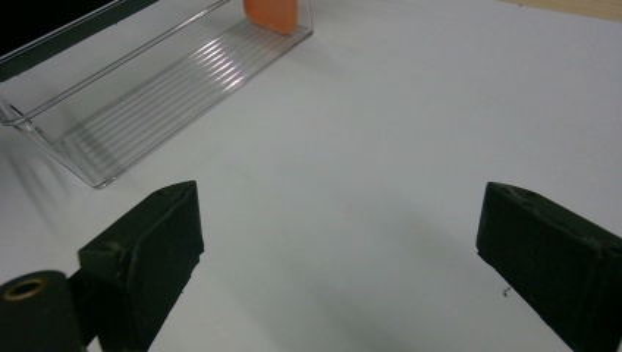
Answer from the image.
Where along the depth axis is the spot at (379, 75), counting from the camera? I'd say 27.2 cm.
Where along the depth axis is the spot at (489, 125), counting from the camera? I'd say 22.2 cm.
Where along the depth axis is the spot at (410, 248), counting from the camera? I'd say 17.9 cm.
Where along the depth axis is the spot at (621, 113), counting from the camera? I'd say 21.0 cm.
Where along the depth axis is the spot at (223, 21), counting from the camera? I'd say 37.2 cm.
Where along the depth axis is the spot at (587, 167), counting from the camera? I'd say 19.1 cm.
